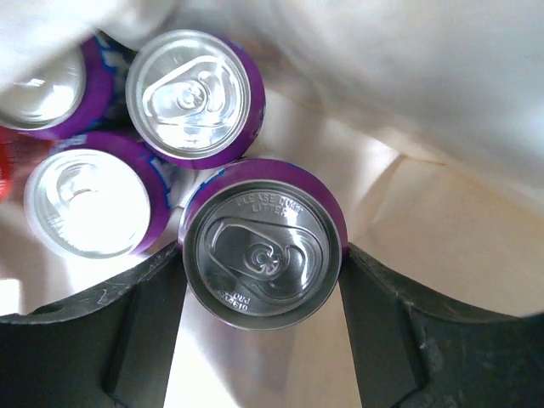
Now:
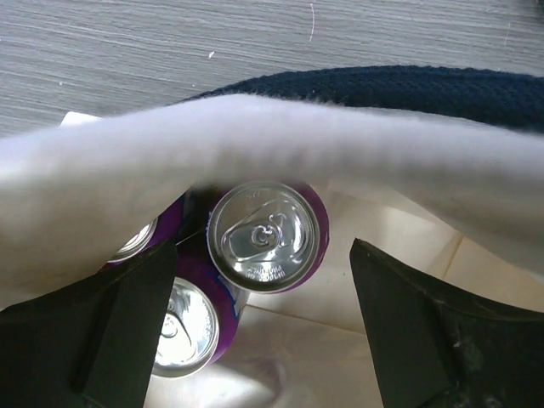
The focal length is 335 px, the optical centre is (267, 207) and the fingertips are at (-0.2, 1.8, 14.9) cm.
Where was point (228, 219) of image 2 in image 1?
[152, 73]
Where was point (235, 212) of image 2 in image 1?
[162, 68]
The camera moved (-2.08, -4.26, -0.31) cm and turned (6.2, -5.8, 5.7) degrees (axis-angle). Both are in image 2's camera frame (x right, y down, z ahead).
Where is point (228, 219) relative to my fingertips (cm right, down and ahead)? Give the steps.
Match in image 1: (152, 73)
Lens distortion: small
With the camera's turn undone = (152, 73) rotated by (-6.2, 5.8, -5.7) degrees = (182, 126)
Disparity in y = 126 - 219 = -93 px
Pixels from centre = 126 - 207 = -81 px
Depth = (focal length * move down - pixels from centre * move ahead) / disparity = (335 * (-4.26) - (-81) * (-0.31)) / (-93) = (-1427.1 - 25.11) / (-93) = -1452.21 / (-93) = 15.6 cm
Right of the camera = (x - centre x) * depth / focal length = (228 - 267) * 15.6 / 335 = -1.8 cm
Down from the camera = (y - centre y) * depth / focal length = (219 - 207) * 15.6 / 335 = 0.6 cm
Offset = (right, down, depth) - fingertips = (-1.8, 0.6, 15.6) - (-0.2, 1.8, 14.9) = (-1.6, -1.2, 0.7) cm
Between the fingers? maybe
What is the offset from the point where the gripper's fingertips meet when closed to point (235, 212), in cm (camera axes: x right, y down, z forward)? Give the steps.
Match in image 1: (162, 68)
Lens distortion: small
With the camera's turn undone = (162, 68) rotated by (-6.2, 5.8, -5.7) degrees = (191, 121)
Disparity in y = 121 - 212 = -91 px
Pixels from centre = 121 - 207 = -86 px
Depth = (focal length * move down - pixels from centre * move ahead) / disparity = (335 * (-4.26) - (-86) * (-0.31)) / (-91) = (-1427.1 - 26.66) / (-91) = -1453.76 / (-91) = 16.0 cm
Right of the camera = (x - centre x) * depth / focal length = (235 - 267) * 16.0 / 335 = -1.5 cm
Down from the camera = (y - centre y) * depth / focal length = (212 - 207) * 16.0 / 335 = 0.2 cm
Offset = (right, down, depth) - fingertips = (-1.5, 0.2, 16.0) - (-0.2, 1.8, 14.9) = (-1.3, -1.6, 1.1) cm
Between the fingers? no
